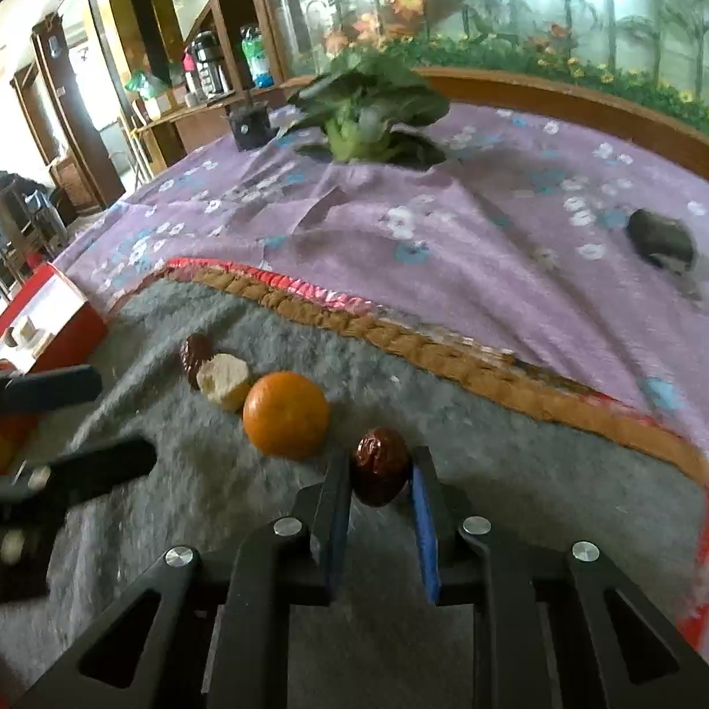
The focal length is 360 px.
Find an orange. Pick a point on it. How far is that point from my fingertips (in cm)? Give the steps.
Where the fingertips would meet: at (377, 466), depth ~ 12.9 cm
Orange: at (284, 417), depth ~ 13.0 cm
Ahead = object depth - fingertip depth = 13.0 - 12.9 = 0.1 cm
Right of the fingertips ~ -3.5 cm
Down from the fingertips ~ -1.8 cm
Distance = sqrt(ahead**2 + right**2 + down**2) = sqrt(0.1**2 + (-3.5)**2 + (-1.8)**2) = 3.9 cm
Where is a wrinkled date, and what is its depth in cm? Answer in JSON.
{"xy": [381, 467], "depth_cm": 11.0}
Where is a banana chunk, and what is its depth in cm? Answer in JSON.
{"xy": [223, 378], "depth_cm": 15.7}
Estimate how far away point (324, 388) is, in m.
0.161
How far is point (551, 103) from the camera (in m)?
0.761
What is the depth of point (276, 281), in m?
0.204
